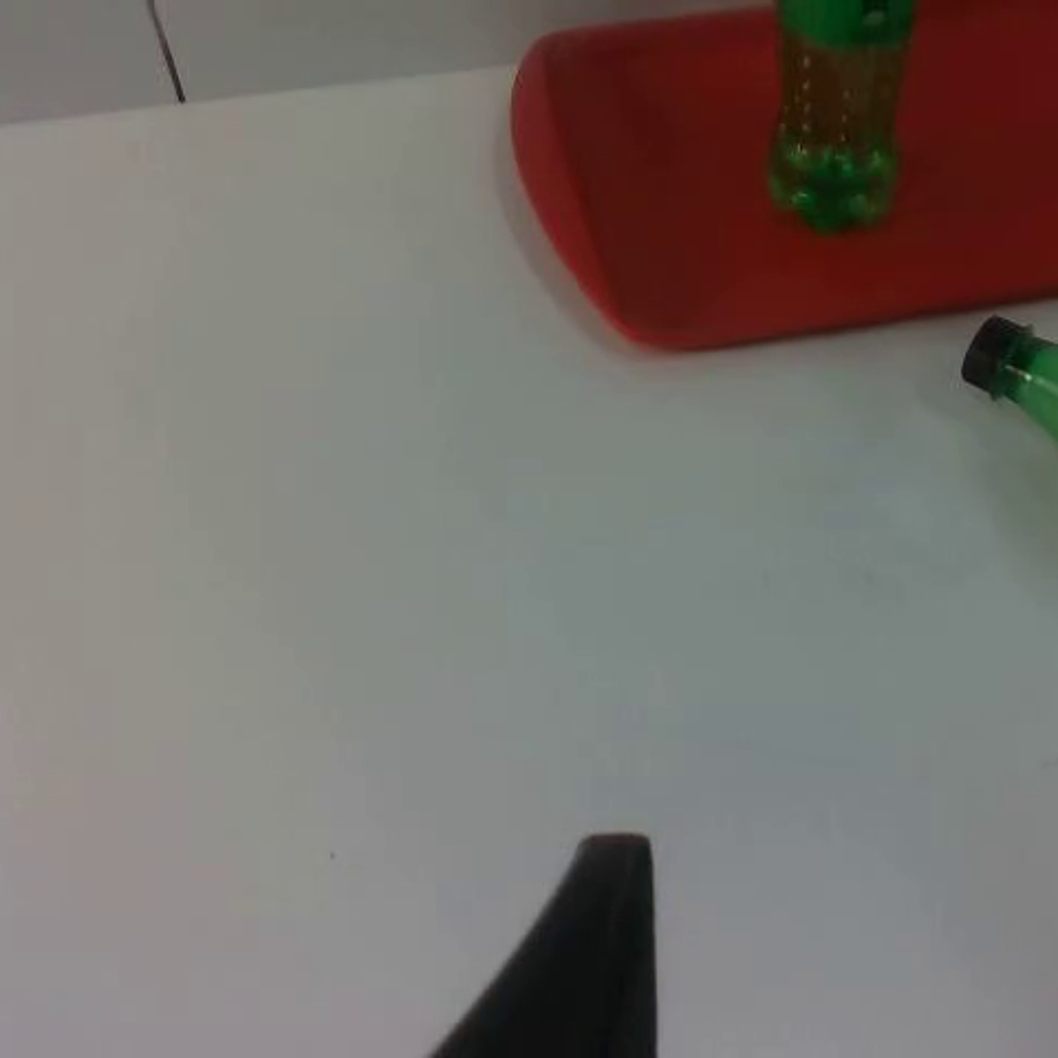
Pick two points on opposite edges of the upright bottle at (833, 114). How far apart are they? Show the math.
Physical span ≈ 5.1 cm
Opposite edges: (778, 111), (893, 118)
Span in the image = √((893 − 778)² + (118 − 111)²) = 115 px
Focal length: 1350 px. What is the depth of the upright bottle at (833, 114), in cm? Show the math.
Depth = focal length × physical span / span in the image = 1350 × 5.1 / 115 = 59.9 cm
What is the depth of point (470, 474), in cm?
54.1
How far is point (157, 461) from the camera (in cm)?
54.3
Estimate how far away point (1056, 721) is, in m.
0.47
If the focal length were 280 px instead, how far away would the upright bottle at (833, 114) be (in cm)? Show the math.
Depth = focal length × physical span / span in the image = 280 × 5.1 / 115 = 12.4 cm
